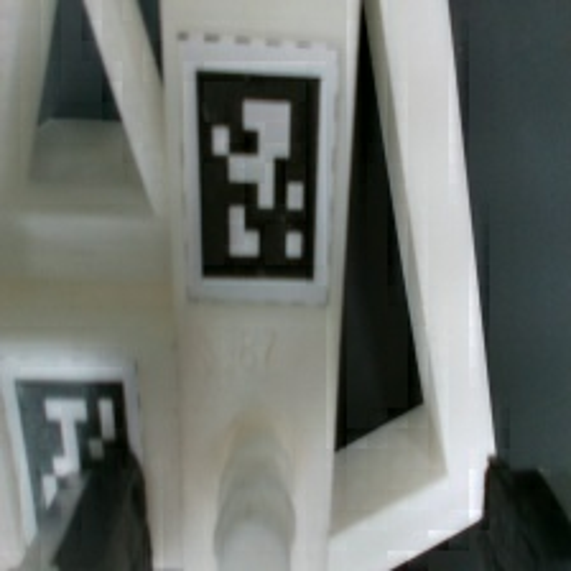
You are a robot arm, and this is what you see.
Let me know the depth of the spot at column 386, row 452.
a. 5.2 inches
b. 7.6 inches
b. 7.6 inches

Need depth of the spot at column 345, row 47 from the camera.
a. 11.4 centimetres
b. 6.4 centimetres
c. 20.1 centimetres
b. 6.4 centimetres

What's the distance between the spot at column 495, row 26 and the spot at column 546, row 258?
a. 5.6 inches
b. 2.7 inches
b. 2.7 inches

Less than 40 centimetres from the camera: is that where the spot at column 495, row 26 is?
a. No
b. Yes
b. Yes

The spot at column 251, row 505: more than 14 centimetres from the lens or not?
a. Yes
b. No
b. No

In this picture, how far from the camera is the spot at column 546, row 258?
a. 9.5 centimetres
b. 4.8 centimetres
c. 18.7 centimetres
c. 18.7 centimetres

